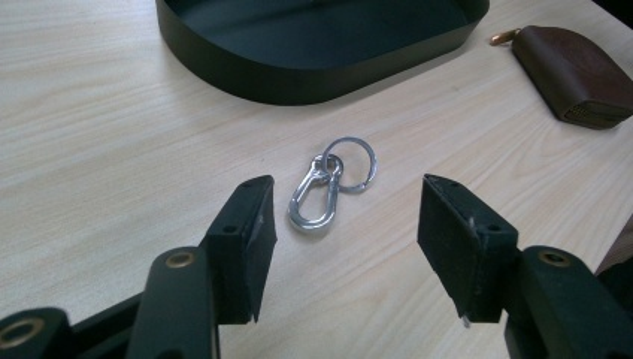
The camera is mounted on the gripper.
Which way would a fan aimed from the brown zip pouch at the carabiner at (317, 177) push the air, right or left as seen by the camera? left
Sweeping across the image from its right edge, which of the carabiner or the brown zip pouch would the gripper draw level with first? the brown zip pouch
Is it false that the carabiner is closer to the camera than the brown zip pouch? no
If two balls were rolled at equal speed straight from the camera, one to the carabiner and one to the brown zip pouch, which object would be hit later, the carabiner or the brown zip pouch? the brown zip pouch
